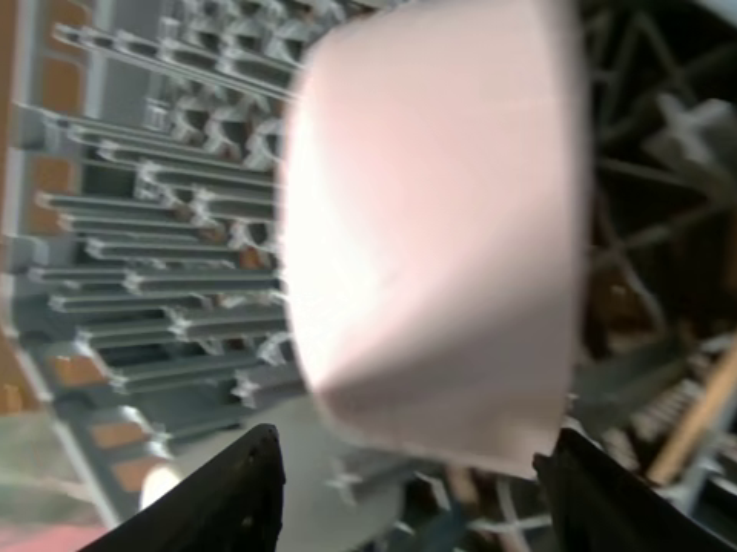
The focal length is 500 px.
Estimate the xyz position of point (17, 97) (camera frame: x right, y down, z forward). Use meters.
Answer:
(-0.243, -0.125, 0.370)

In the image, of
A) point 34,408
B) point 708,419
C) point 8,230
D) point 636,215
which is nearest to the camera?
point 708,419

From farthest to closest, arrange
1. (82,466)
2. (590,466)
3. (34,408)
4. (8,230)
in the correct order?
(34,408) → (8,230) → (82,466) → (590,466)

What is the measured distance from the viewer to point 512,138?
0.078 m

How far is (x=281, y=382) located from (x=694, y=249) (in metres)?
0.145

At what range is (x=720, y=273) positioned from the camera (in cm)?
14.5

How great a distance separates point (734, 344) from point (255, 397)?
0.492 feet

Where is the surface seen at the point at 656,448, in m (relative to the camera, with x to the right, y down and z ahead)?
(0.097, 0.058, 0.158)

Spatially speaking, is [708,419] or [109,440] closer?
[708,419]

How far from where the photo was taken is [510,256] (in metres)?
0.079

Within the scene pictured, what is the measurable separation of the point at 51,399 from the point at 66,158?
185 millimetres

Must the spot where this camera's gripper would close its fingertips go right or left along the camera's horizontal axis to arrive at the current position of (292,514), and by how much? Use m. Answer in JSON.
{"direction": "left", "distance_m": 0.035}

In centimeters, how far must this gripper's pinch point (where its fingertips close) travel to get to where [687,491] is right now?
10.6

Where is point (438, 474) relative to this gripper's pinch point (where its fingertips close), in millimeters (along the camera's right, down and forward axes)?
(22, 52, 119)

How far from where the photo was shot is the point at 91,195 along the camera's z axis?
1.244 ft

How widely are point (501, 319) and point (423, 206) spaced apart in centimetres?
2.3

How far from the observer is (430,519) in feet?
0.673

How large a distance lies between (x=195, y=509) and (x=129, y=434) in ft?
0.888

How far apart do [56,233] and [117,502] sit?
24.5cm

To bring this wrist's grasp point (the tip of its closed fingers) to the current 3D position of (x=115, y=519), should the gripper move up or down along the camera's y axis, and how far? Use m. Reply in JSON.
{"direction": "down", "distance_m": 0.078}

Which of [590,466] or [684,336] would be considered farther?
[684,336]

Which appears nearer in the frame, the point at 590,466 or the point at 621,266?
the point at 590,466

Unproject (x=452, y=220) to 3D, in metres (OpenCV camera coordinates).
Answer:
(0.014, -0.009, 0.082)

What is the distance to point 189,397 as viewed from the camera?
0.336 meters

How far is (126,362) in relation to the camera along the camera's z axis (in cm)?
36.6

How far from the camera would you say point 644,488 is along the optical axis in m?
0.066

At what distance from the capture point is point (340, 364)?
0.305 ft
